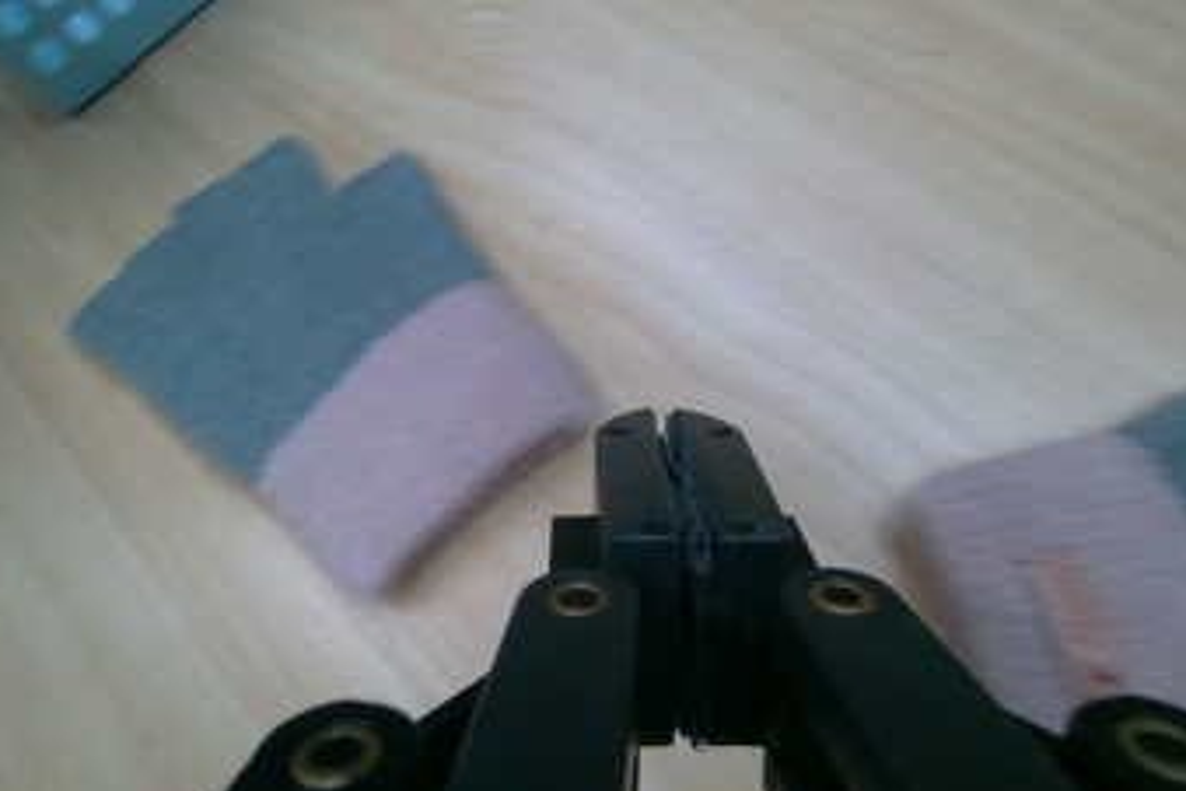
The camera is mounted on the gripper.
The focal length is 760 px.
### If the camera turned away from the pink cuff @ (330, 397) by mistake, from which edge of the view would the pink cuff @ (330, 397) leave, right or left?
left

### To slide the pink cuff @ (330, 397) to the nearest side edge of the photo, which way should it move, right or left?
left

